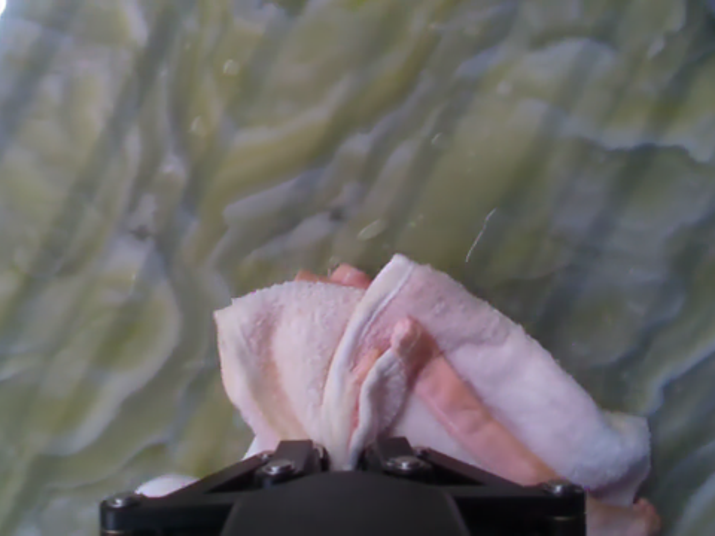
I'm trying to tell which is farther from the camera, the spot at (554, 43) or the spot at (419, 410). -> spot at (554, 43)
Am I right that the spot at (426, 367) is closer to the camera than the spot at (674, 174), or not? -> Yes
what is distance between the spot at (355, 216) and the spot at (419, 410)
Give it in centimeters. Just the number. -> 11.0
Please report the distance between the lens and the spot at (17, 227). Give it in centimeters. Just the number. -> 27.9
